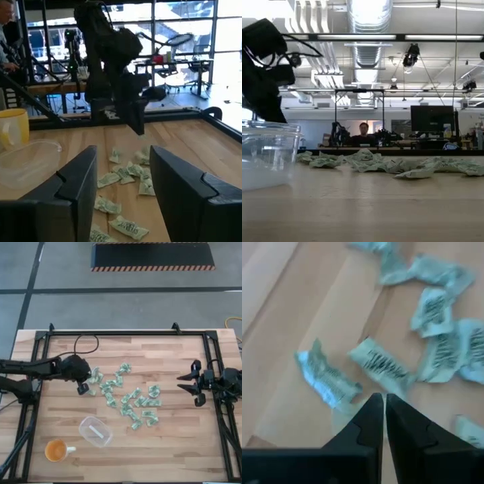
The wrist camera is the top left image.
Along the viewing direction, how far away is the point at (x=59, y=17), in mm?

3711 millimeters.

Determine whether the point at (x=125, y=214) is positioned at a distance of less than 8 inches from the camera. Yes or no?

No.

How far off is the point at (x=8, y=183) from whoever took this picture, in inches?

16.2 inches.

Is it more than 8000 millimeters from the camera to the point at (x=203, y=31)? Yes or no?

No.

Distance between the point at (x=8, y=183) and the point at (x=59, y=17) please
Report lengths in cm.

390.6 centimeters.

